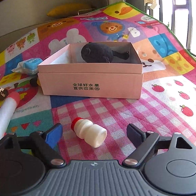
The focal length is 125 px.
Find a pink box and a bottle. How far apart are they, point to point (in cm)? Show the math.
Pink box: pixel (90, 83), depth ≈ 21.8 cm
Bottle: pixel (89, 134), depth ≈ 14.1 cm
Difference in the image plane ≈ 6.7 cm
Depth difference = 21.8 - 14.1 = 7.7 cm
Total distance = √(difference in the image plane² + depth difference²) = √(6.7² + 7.7²) = 10.2 cm
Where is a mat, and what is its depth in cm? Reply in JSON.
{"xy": [168, 103], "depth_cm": 20.4}
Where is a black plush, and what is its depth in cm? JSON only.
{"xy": [98, 53], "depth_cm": 30.4}
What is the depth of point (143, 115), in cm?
18.7
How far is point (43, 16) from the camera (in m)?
1.071
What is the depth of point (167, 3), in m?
2.066
